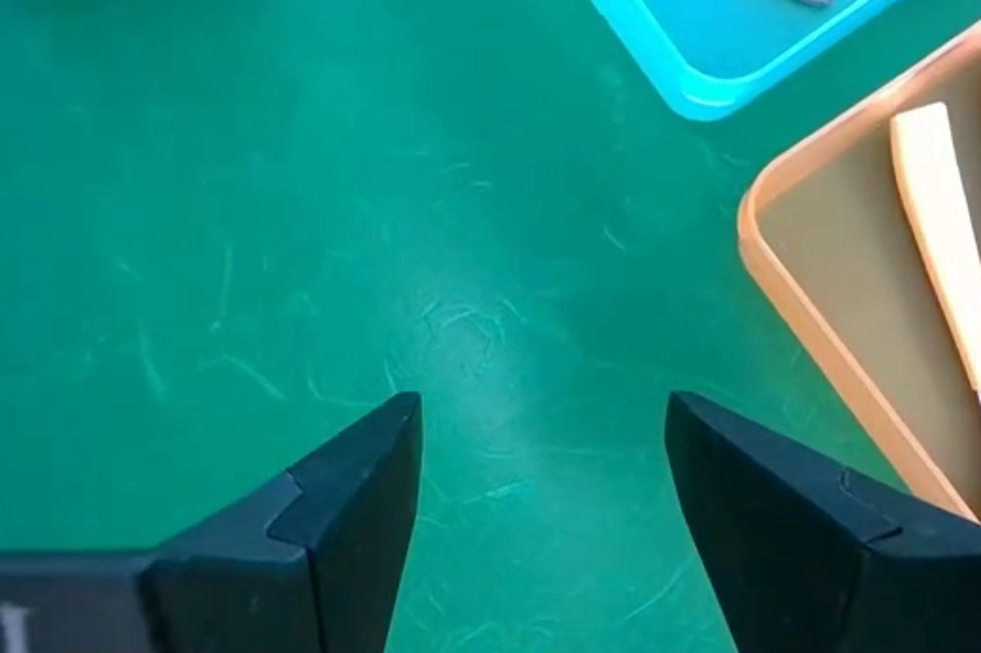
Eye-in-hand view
> Does the part of the amber bin at <833, 260> lie within pixel columns width / 2 to width?
yes
> If the amber bin at <833, 260> were slid sideways to the farther side edge of the photo, which edge would it reach, left or right?
left
